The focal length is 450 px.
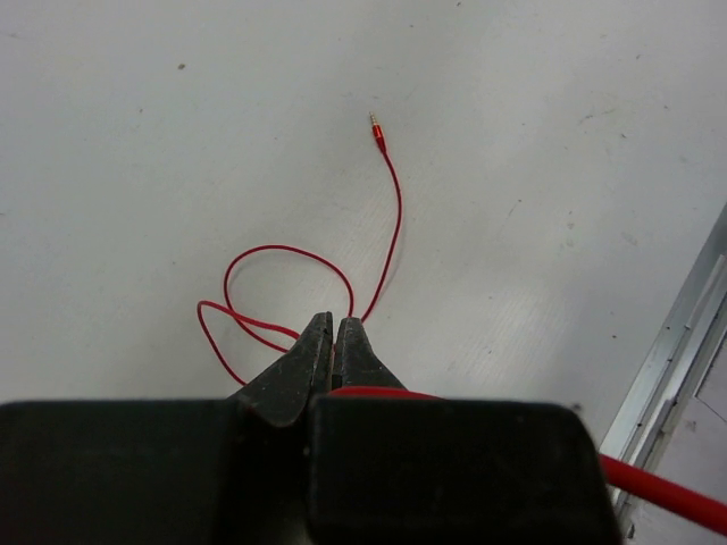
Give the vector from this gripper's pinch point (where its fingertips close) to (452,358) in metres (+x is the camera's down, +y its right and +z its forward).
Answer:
(0.049, 0.085, 0.213)

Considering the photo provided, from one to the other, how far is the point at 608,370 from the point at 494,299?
108 mm

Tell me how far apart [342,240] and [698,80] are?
36.1cm

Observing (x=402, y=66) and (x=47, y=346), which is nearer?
(x=47, y=346)

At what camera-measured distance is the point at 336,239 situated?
0.380m

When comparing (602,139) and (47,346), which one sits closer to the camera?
(47,346)

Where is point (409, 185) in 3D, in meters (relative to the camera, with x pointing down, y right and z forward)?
(-0.079, 0.048, 0.389)

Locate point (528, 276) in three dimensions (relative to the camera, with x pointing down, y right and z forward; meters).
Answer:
(0.000, 0.146, 0.375)

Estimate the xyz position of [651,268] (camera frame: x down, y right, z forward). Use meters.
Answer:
(-0.007, 0.252, 0.376)

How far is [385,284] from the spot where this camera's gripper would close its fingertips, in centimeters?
22.6

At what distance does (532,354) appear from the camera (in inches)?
14.29

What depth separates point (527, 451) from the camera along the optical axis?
32mm

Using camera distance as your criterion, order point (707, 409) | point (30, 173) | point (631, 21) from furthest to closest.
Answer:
1. point (631, 21)
2. point (30, 173)
3. point (707, 409)

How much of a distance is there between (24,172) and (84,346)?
167 millimetres

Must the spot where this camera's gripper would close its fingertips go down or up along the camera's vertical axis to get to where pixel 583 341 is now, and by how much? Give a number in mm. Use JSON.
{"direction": "down", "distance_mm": 36}

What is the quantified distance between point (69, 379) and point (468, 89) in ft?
1.390

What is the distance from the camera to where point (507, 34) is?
415 millimetres

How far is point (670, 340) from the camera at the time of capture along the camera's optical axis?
36.7cm

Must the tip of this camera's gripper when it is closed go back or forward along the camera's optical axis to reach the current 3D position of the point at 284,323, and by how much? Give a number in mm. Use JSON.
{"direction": "forward", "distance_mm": 218}

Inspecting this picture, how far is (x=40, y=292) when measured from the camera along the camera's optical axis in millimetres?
370

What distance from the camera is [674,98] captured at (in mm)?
404

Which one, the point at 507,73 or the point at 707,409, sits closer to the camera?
the point at 707,409

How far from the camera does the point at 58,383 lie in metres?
0.357

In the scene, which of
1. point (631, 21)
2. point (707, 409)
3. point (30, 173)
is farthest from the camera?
point (631, 21)

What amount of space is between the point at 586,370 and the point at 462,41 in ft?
1.030

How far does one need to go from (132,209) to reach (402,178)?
236 mm

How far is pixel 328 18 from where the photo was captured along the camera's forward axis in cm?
41.7
